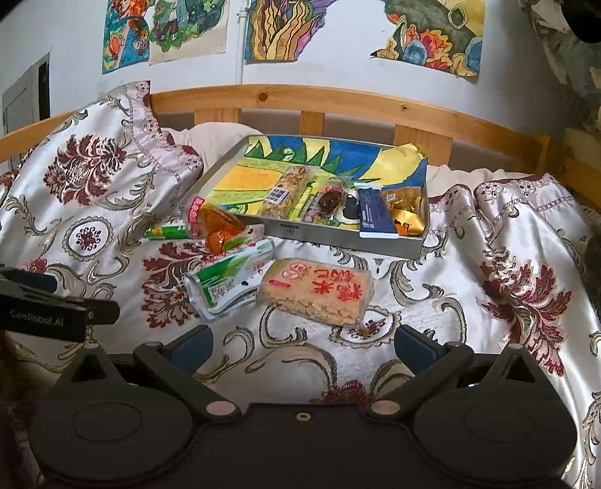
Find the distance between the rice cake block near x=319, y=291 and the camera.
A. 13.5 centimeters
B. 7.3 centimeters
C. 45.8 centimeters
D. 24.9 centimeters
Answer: D
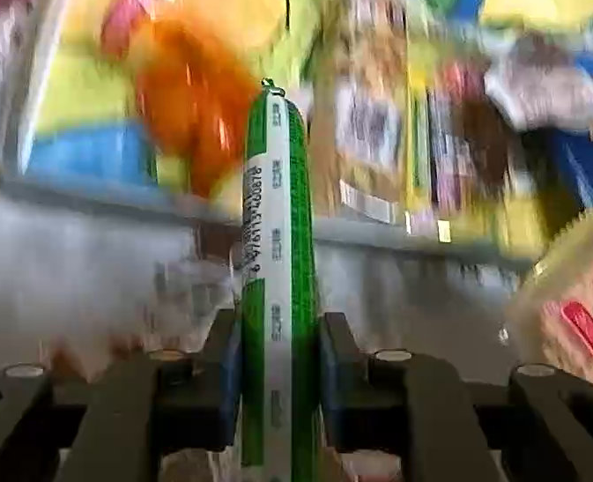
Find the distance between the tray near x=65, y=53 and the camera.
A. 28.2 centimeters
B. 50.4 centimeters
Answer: A
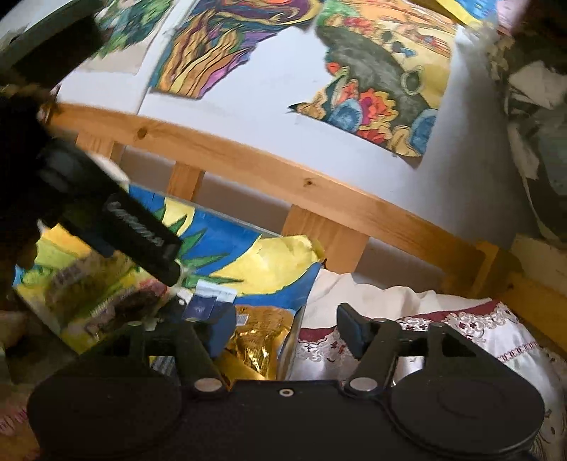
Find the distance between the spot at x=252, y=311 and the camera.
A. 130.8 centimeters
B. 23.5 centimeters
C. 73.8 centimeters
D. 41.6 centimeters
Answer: B
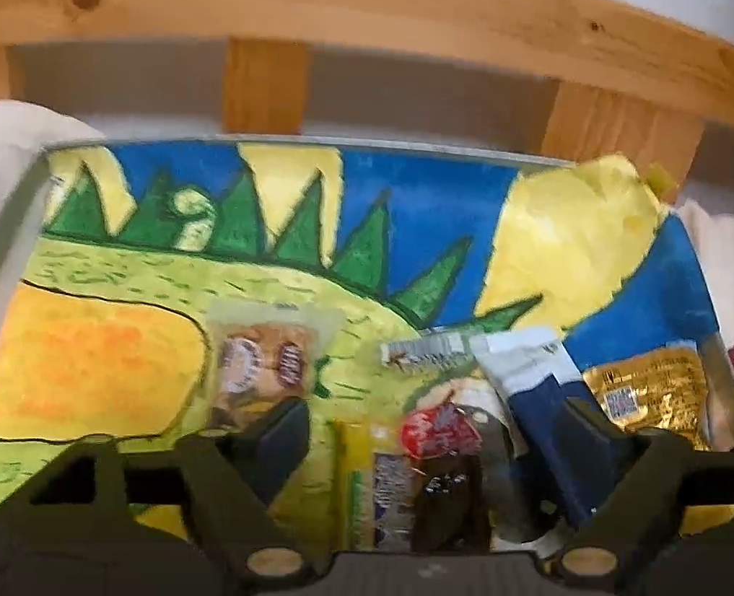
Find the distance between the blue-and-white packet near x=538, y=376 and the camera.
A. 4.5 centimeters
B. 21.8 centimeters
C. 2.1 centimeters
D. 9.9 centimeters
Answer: B
